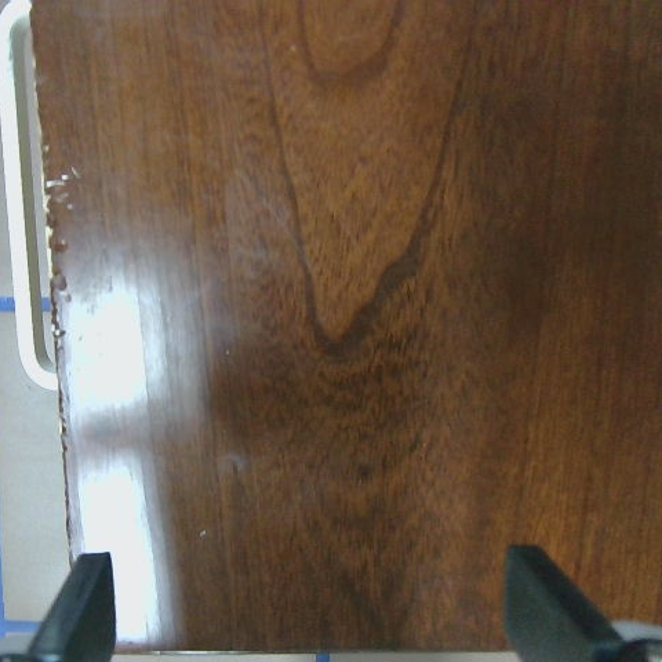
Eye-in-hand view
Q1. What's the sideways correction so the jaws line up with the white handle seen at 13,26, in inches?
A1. Laterally, the white handle seen at 13,26 lies away from the gripper tips by 4.5 in left.

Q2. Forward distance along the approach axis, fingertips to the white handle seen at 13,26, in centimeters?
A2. The remaining forward travel before the fingers are even with the white handle seen at 13,26 is 12.5 cm.

